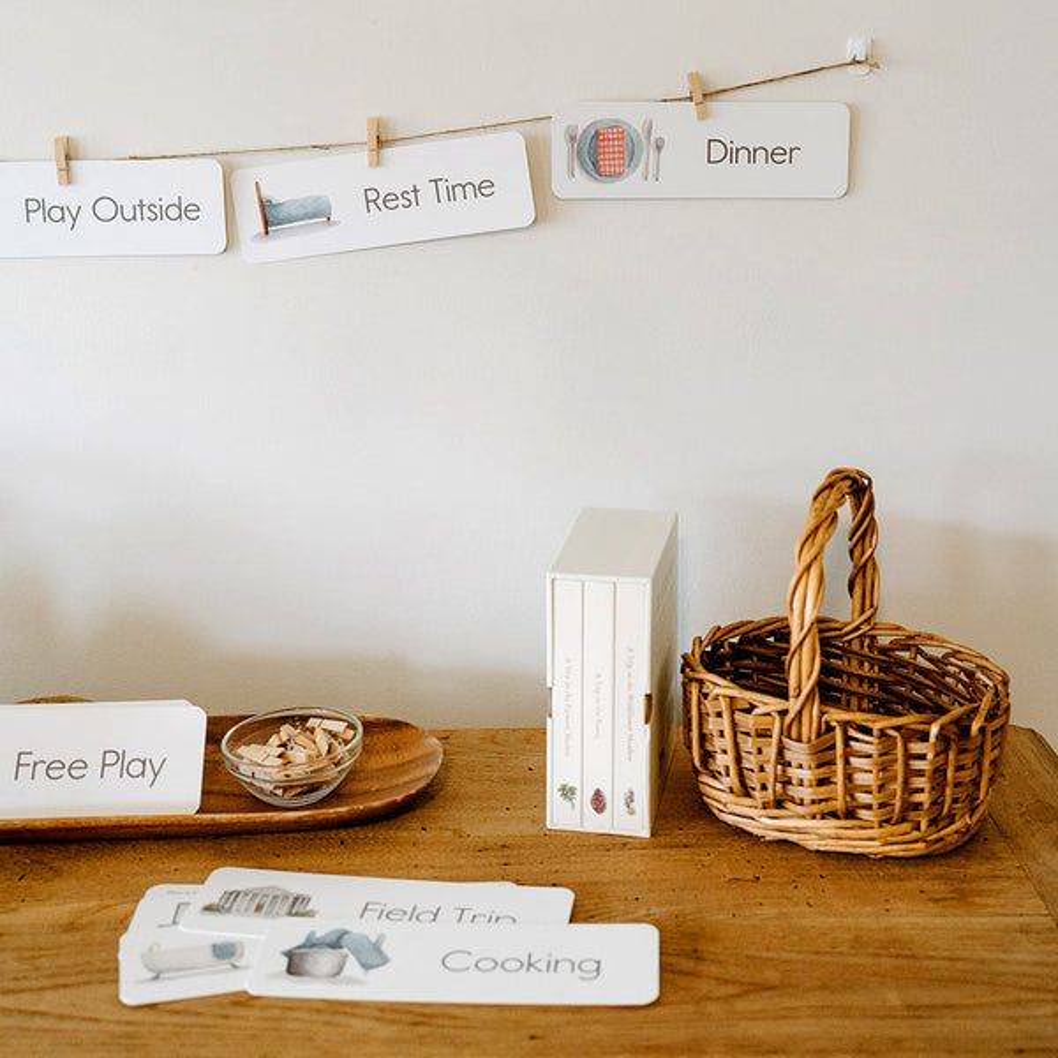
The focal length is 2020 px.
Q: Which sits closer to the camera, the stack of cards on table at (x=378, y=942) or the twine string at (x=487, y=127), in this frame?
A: the stack of cards on table
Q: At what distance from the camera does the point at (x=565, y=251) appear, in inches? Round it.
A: 51 in
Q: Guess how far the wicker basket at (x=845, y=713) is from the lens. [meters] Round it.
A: 1.14 m
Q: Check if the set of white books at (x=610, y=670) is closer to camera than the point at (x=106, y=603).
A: yes
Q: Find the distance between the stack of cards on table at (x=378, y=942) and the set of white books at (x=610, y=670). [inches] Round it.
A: 8 in
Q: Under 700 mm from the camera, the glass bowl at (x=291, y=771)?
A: no
